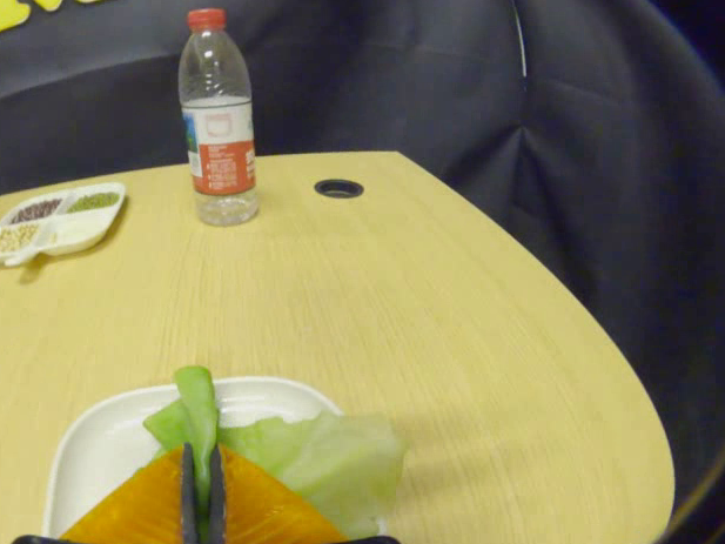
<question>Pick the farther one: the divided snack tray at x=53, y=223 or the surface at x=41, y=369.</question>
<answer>The divided snack tray at x=53, y=223 sits farther back.</answer>
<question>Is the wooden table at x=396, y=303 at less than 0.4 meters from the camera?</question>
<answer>yes</answer>
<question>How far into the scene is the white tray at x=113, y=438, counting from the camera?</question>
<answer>Roughly 13.8 centimeters.</answer>
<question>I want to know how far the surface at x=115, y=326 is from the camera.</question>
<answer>21.3 centimeters or so.</answer>
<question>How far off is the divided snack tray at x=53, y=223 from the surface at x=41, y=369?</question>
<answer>Straight line: 23.0 centimeters.</answer>
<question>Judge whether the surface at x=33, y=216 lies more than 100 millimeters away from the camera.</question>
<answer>yes</answer>
